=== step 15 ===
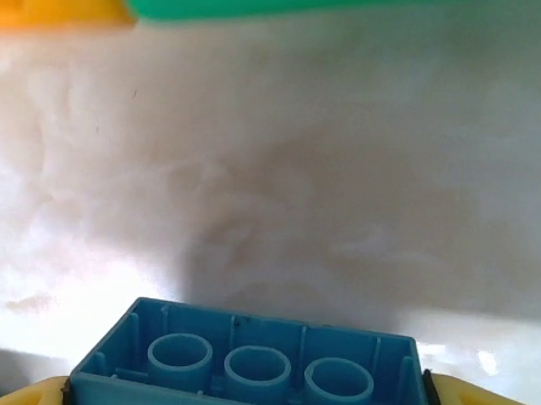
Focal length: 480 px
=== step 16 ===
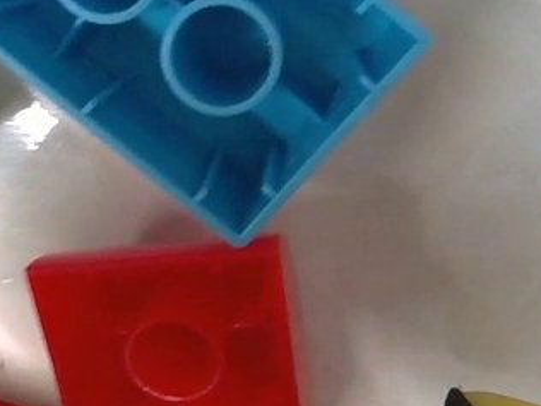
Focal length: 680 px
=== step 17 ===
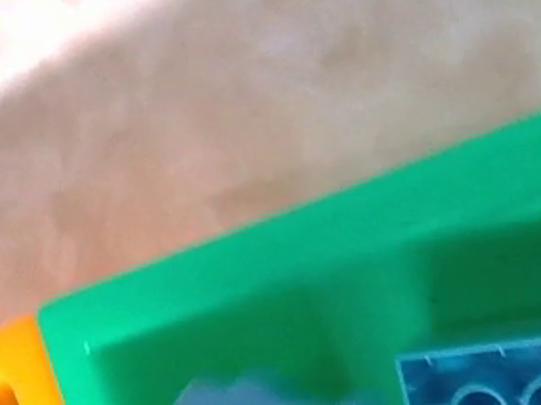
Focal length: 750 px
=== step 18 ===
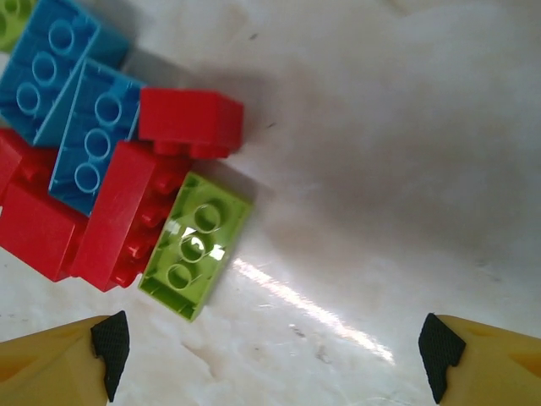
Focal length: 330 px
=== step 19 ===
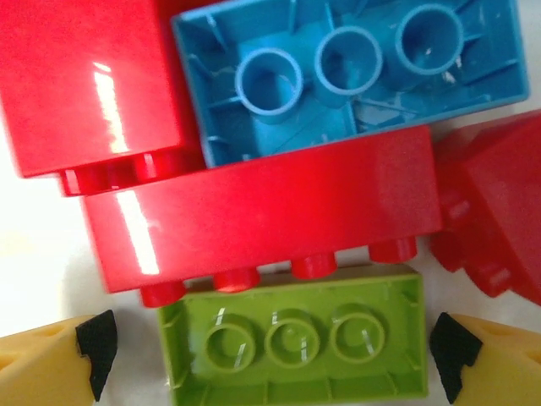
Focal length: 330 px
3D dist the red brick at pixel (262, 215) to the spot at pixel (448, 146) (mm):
45
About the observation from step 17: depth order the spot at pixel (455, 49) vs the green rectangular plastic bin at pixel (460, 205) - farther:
spot at pixel (455, 49)
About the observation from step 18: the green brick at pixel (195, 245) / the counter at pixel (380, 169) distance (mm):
88
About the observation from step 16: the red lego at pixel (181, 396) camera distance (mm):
89
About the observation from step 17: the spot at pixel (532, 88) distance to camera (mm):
166
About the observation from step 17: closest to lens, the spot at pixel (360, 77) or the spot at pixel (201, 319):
spot at pixel (201, 319)
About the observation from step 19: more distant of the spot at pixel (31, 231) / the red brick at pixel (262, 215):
spot at pixel (31, 231)
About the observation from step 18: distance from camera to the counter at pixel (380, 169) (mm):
139
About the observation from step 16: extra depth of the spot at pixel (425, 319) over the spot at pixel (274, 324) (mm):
22
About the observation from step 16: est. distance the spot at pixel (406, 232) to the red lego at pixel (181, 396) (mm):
41
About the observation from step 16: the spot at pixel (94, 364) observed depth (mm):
89
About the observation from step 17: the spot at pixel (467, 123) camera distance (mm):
174
